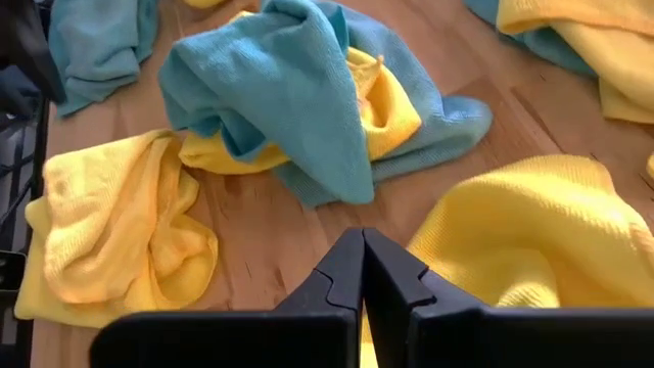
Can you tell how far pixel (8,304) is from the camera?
about 13.0 in
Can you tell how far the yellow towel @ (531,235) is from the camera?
about 7.4 in
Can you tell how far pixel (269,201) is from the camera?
about 11.3 in
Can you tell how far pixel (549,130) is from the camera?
about 9.1 in
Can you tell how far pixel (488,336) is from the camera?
about 1.4 in
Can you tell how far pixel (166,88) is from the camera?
about 11.4 in
